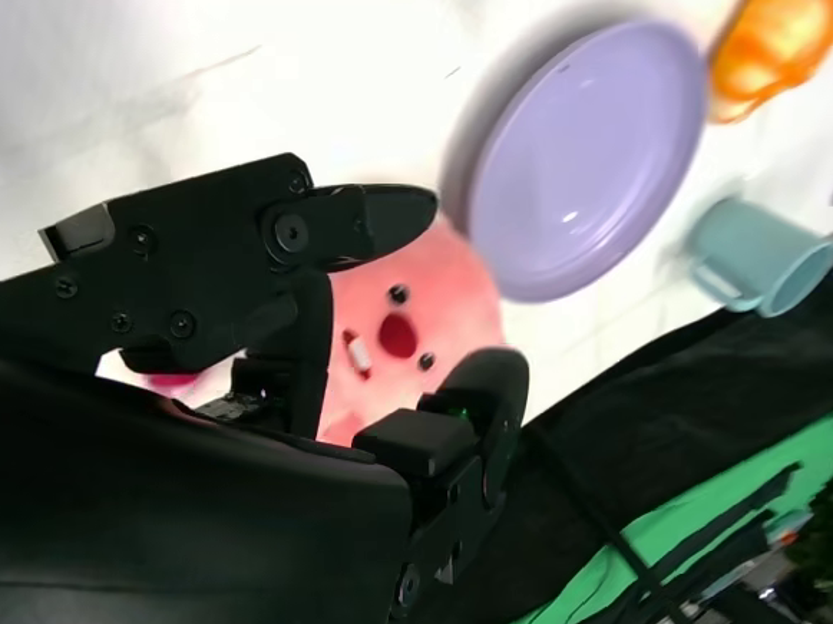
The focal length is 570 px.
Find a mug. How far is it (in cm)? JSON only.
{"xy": [760, 260], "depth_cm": 47.5}
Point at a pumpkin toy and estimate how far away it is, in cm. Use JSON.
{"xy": [773, 45], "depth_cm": 36.2}
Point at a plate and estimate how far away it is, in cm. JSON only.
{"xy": [579, 158], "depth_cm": 38.7}
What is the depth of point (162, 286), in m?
0.07
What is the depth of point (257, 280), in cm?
8.5
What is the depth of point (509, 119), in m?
0.32
